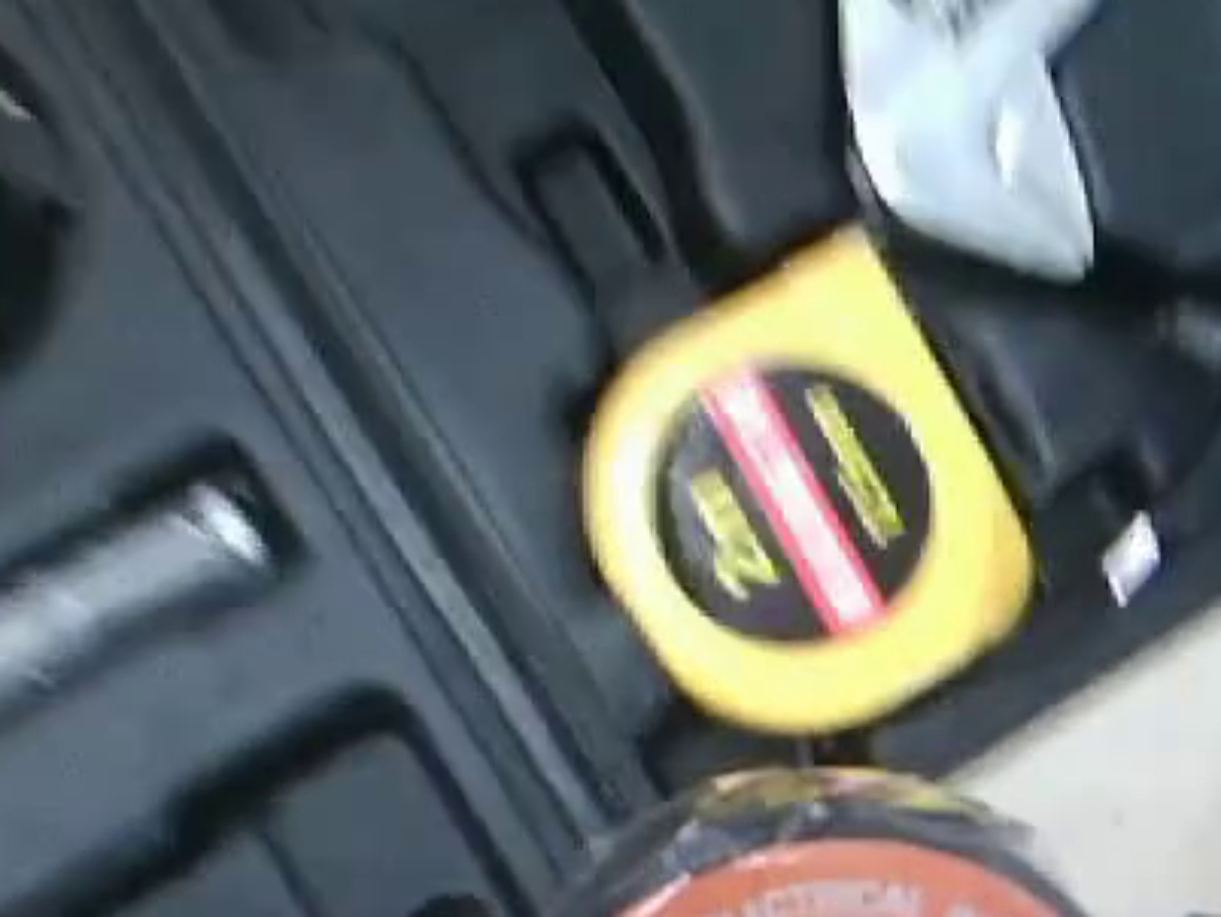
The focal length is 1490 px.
In a per-half count of items, which half's total, left or right, does the black toolbox at (232,232) not add to? right
Does moving the seated tape measure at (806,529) to the image centre require decreasing its x-coordinate? yes
